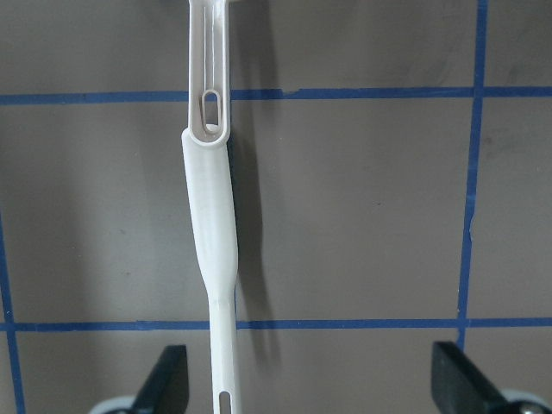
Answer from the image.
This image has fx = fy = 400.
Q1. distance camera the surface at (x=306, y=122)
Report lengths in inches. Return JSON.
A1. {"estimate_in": 15.4}

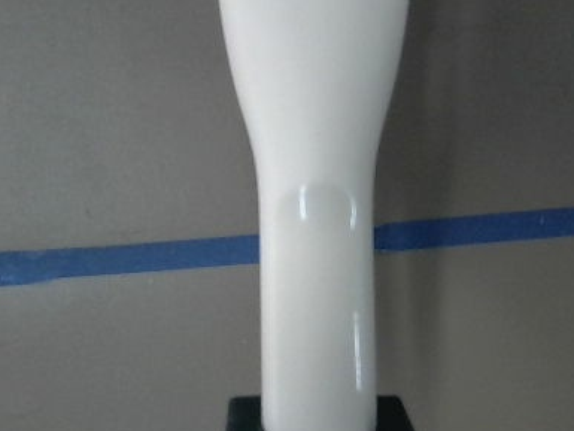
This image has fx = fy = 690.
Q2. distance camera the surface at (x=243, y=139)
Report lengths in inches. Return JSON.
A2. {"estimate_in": 8.1}

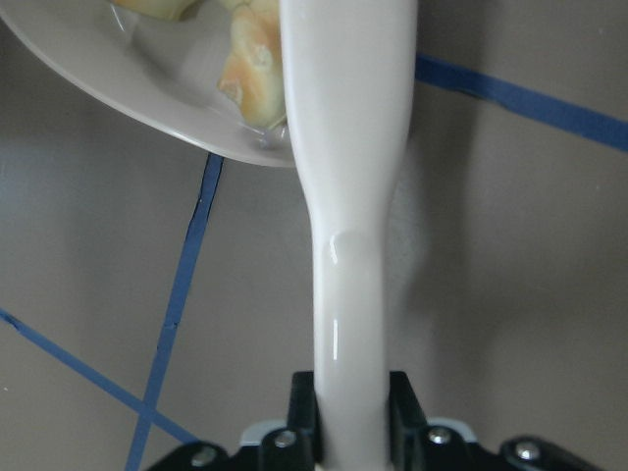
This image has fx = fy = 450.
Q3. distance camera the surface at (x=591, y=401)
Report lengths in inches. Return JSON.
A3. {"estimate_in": 7.5}

